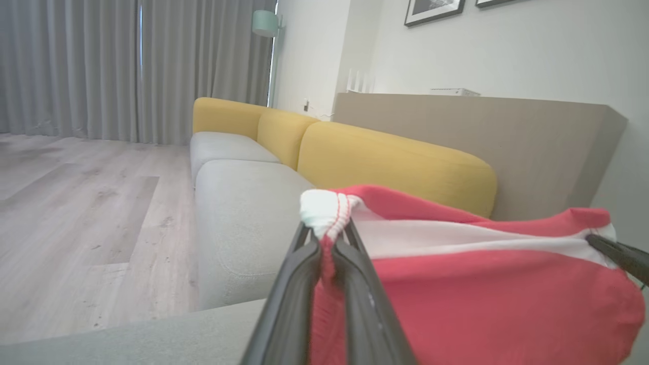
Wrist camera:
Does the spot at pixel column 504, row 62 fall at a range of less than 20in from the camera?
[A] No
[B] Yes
[A]
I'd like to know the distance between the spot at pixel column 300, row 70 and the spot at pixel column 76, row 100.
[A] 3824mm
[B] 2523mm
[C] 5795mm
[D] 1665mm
[B]
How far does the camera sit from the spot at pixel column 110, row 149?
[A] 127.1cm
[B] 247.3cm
[B]
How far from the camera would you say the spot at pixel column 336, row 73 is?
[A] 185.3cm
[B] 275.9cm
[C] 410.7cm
[A]
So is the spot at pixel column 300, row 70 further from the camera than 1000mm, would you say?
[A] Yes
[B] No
[A]
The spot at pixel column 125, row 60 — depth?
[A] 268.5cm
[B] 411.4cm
[A]
